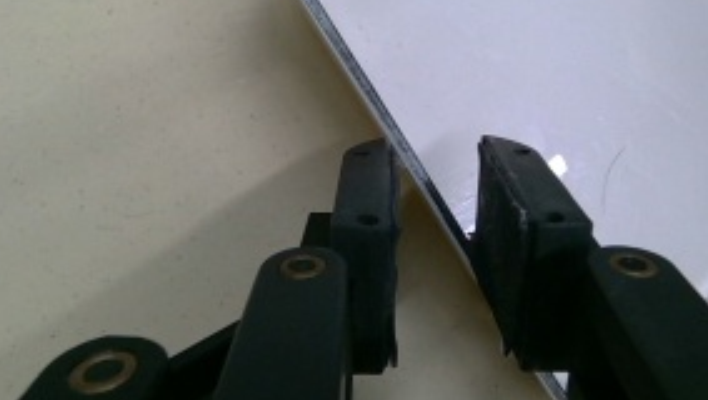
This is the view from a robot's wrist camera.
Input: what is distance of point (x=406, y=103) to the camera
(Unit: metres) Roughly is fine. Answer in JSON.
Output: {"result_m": 0.13}
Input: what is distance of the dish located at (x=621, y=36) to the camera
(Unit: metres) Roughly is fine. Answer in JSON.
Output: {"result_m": 0.16}
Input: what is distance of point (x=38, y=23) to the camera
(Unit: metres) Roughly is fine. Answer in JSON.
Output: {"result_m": 0.12}
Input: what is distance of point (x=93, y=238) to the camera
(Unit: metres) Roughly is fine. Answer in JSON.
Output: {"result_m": 0.11}
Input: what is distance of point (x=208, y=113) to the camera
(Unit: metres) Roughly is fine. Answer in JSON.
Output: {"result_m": 0.12}
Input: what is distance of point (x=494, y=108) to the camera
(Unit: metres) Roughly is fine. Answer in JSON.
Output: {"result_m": 0.13}
